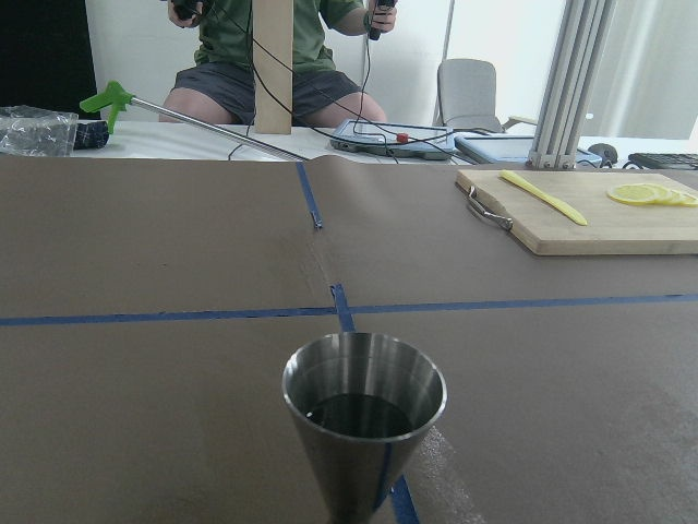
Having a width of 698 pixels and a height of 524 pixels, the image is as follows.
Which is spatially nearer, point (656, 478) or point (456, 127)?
point (656, 478)

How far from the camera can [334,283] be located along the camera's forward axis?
43.4cm

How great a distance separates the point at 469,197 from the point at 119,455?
489mm

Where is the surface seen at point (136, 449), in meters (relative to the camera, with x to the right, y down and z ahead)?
(-0.111, 0.096, 0.264)

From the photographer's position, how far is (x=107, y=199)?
22.28 inches

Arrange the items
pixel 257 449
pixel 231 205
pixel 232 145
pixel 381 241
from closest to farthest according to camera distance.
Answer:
pixel 257 449 → pixel 381 241 → pixel 231 205 → pixel 232 145

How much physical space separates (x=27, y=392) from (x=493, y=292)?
348mm

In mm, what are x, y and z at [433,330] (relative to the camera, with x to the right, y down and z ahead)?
(63, 49, 381)

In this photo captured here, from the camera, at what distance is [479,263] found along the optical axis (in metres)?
0.488

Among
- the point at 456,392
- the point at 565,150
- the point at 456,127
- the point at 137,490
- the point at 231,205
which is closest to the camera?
the point at 137,490

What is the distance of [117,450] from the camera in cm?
26.3

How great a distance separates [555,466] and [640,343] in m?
0.164

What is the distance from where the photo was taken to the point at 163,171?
0.663 meters

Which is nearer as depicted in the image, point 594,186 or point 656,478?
point 656,478

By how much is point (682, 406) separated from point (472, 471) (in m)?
0.159

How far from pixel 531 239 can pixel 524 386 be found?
0.744ft

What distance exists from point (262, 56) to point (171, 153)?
0.333m

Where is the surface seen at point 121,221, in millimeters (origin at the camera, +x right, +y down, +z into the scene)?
(-233, -45, 518)

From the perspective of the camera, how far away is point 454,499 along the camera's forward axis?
0.821 ft

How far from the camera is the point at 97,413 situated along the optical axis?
0.285m

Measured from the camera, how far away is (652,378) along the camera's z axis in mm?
347

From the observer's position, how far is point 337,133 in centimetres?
123.4

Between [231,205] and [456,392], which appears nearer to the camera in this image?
[456,392]
